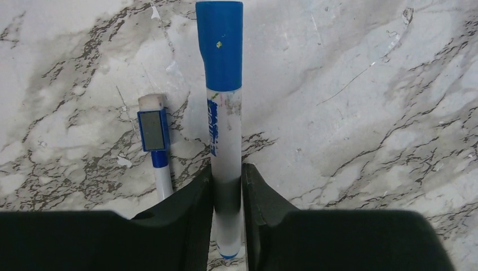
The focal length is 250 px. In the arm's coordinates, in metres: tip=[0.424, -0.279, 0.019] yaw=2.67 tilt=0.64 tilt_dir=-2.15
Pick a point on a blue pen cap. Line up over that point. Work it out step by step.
Blue pen cap: pixel (218, 13)
Going straight down, the gripper lands at: (229, 168)
Error right in the image ~ -0.005 m
Error up in the image ~ 0.076 m
Image right, in the arm's axes = (cos(yaw), sin(yaw)) = (cos(2.67), sin(2.67)) = (-0.891, 0.454)
Image up, in the arm's axes = (-sin(yaw), cos(yaw)) = (-0.454, -0.891)
Move = error right * image right + error up * image up = -0.005 * (-0.891, 0.454) + 0.076 * (-0.454, -0.891) = (-0.030, -0.070) m
Target = tip + move = (0.424, -0.279) + (-0.030, -0.070) = (0.394, -0.349) m
Length of the move = sqrt((-0.030)**2 + (-0.070)**2) = 0.076 m
Lined up to begin with (within 0.02 m)? 0.076 >= 0.02, so no
